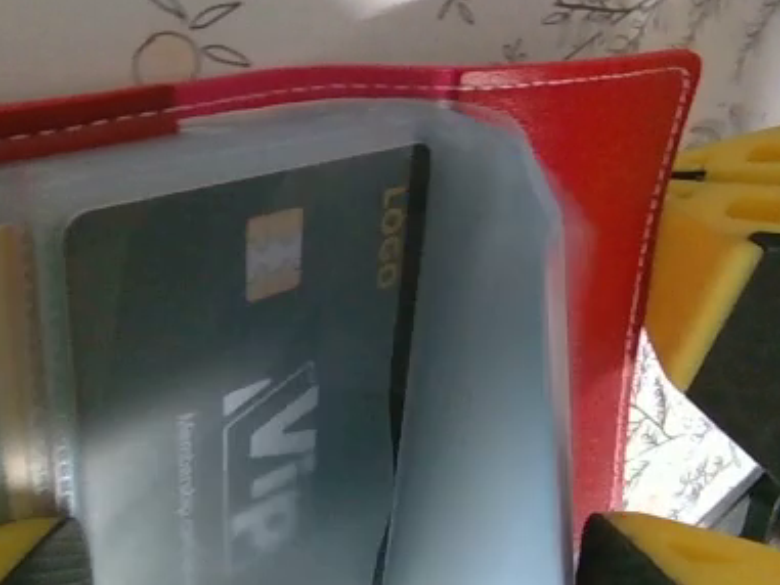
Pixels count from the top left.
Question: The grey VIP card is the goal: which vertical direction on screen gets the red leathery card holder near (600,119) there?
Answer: down

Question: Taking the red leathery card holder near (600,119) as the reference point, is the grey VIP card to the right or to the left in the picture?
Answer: left

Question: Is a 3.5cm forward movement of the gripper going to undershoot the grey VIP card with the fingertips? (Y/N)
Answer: N

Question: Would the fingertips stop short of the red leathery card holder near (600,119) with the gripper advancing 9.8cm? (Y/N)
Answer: N

